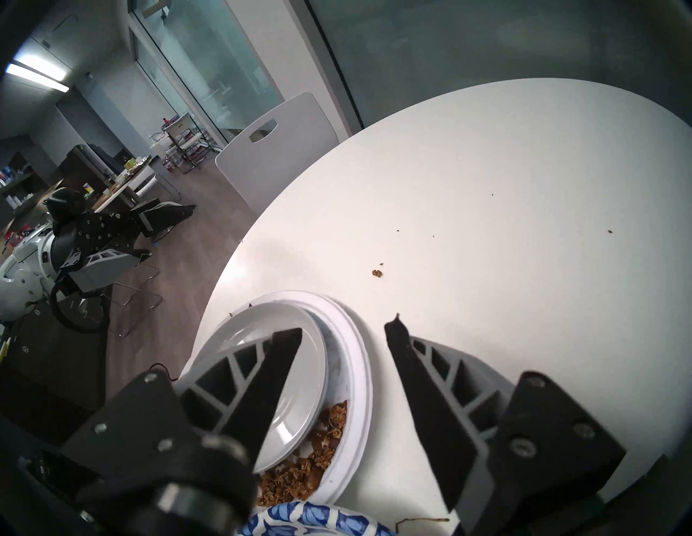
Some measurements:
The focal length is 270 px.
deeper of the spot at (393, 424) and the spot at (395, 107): The spot at (395, 107)
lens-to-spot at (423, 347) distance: 9.8 centimetres
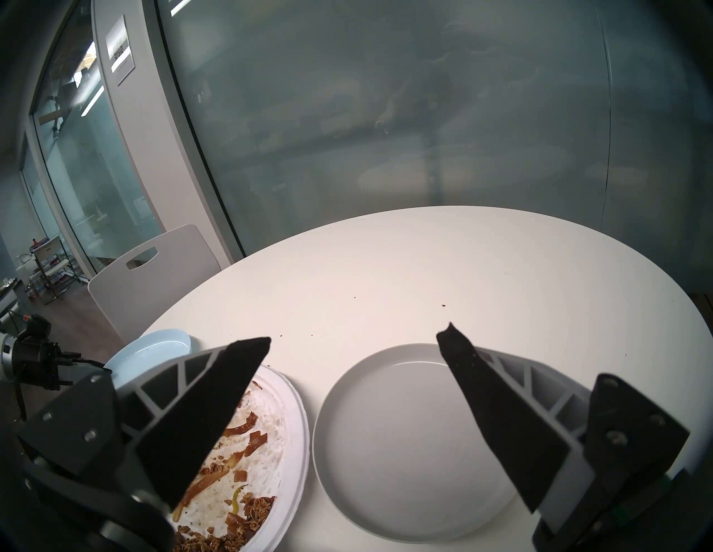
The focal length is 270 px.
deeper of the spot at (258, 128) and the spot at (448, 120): The spot at (258, 128)
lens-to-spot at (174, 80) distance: 89.6 centimetres
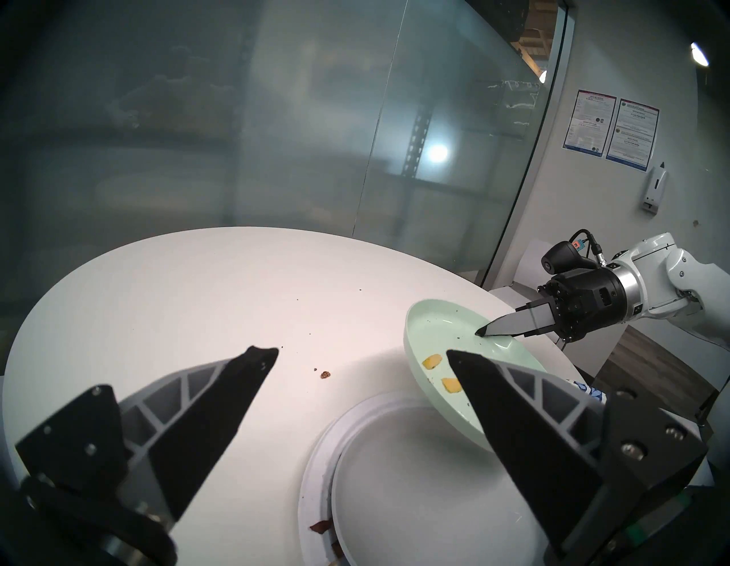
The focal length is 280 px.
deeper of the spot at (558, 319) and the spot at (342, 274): The spot at (342, 274)
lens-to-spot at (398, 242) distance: 133.3 centimetres
